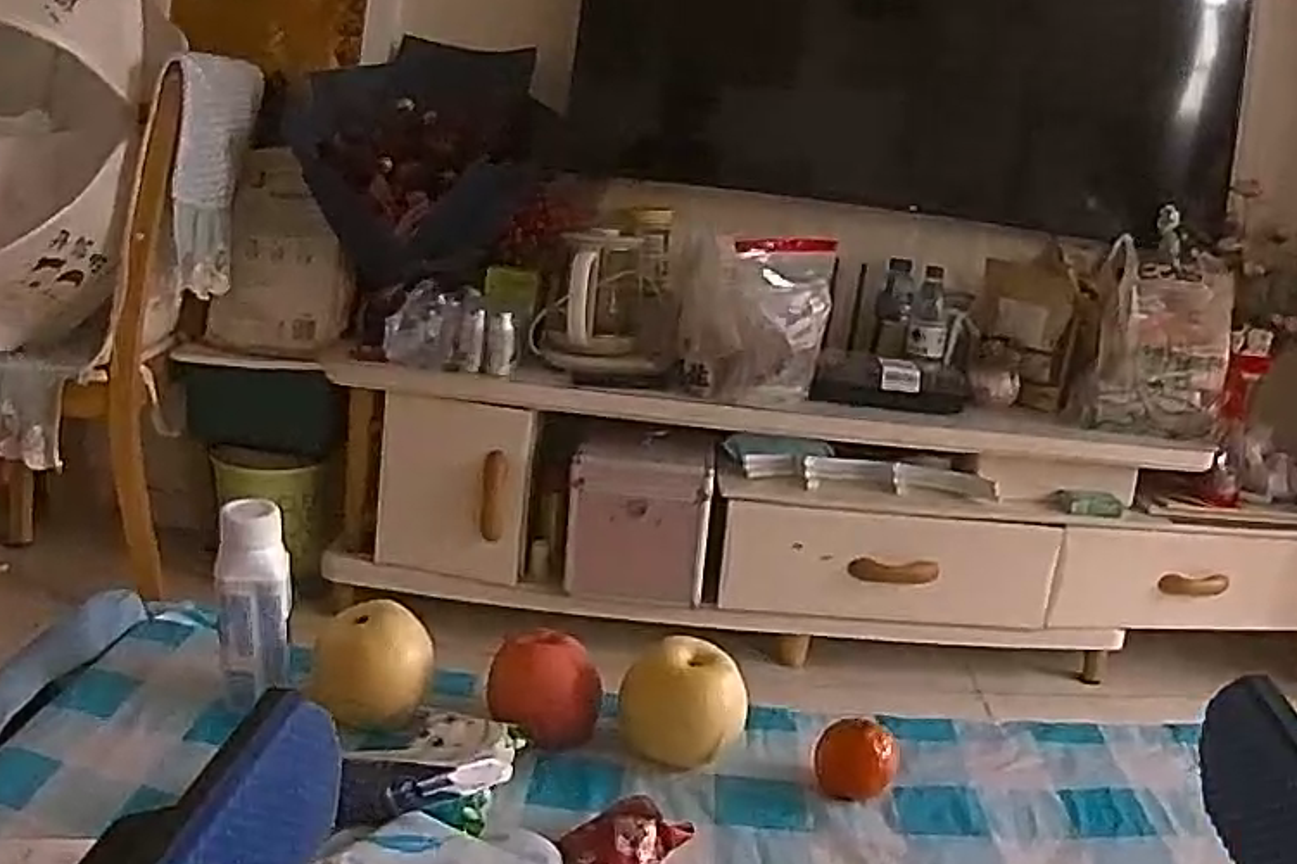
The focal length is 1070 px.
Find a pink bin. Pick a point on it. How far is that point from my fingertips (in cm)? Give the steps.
Where the fingertips would meet: at (790, 691), depth ≈ 12.9 cm
Pink bin: at (643, 489), depth ≈ 160.4 cm
Ahead = object depth - fingertip depth = 160.4 - 12.9 = 147.5 cm
Right of the fingertips ≈ -21.0 cm
Down from the fingertips ≈ 10.3 cm
Distance = √(ahead² + right² + down²) = √(147.5² + (-21.0)² + 10.3²) = 149.3 cm
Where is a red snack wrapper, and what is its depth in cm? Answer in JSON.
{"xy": [613, 849], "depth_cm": 51.7}
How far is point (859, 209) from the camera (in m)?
1.86
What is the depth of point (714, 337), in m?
1.62
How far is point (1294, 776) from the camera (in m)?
0.09
